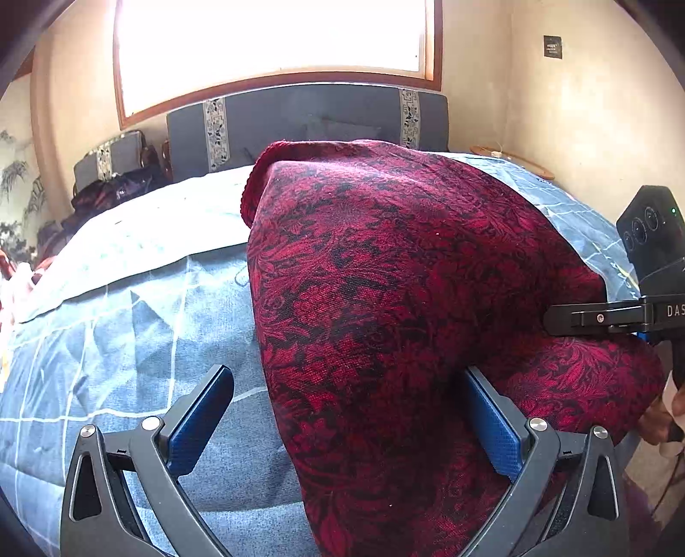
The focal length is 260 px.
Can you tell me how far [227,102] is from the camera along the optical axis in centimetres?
102.3

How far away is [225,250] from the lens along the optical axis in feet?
0.806

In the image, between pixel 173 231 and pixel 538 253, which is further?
pixel 173 231

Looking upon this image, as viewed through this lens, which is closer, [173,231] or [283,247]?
[283,247]

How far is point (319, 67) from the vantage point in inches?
46.50

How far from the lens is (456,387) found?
10.5 centimetres

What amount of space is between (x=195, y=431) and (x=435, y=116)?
172.4 cm

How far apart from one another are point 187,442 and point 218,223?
286 mm

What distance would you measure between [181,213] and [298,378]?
36.4 cm

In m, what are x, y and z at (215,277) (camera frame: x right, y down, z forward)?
(-0.113, -0.012, 0.213)

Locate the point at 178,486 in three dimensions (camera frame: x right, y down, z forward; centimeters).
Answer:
(-4.0, 4.7, 4.1)

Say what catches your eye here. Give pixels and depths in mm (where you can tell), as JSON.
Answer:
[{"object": "bright window", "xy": [274, 38]}, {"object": "blue checked bedspread", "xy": [128, 325], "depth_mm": 168}]

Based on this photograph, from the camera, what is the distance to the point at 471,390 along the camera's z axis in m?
0.093

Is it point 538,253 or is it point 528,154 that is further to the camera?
point 528,154

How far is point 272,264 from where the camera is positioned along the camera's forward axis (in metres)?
0.112

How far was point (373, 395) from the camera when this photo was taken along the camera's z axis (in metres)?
0.086

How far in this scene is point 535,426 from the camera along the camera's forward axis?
6.0 cm

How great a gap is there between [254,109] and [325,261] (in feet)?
4.650
